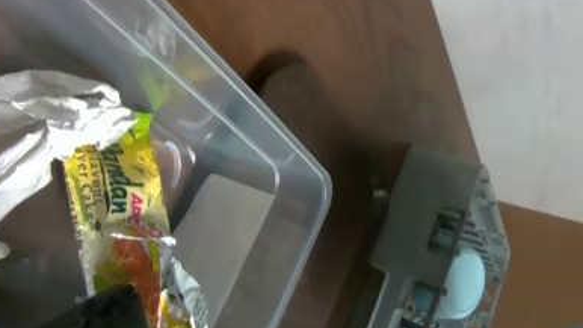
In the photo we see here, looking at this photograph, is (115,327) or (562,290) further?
(562,290)

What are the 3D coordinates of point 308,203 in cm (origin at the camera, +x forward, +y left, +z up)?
(28.8, -1.1, -2.2)

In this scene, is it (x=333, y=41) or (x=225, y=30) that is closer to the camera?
(x=225, y=30)

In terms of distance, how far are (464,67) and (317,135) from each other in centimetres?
36.0

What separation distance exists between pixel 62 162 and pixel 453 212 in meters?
0.46

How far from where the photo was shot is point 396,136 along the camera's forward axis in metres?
0.60

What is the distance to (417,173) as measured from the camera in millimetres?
625

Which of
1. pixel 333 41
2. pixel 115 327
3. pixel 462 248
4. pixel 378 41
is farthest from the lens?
pixel 462 248

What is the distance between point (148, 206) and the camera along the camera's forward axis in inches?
10.65

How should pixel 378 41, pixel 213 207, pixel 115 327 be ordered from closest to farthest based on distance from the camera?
pixel 115 327 < pixel 213 207 < pixel 378 41

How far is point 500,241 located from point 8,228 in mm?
821

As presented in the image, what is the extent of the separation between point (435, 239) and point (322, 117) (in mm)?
245

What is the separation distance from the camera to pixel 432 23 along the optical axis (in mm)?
612

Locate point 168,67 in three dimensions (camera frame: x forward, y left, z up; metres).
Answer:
(0.213, 0.050, 0.041)

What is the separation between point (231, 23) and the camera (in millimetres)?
332

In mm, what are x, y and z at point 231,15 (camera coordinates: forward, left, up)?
(331, 38, 98)

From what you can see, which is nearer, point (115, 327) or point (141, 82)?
point (115, 327)

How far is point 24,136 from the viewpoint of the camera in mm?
207

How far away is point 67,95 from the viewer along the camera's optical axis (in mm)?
220

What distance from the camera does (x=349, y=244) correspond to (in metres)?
0.56

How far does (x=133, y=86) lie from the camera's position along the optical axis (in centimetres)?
27.8

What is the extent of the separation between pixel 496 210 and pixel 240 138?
0.60 metres
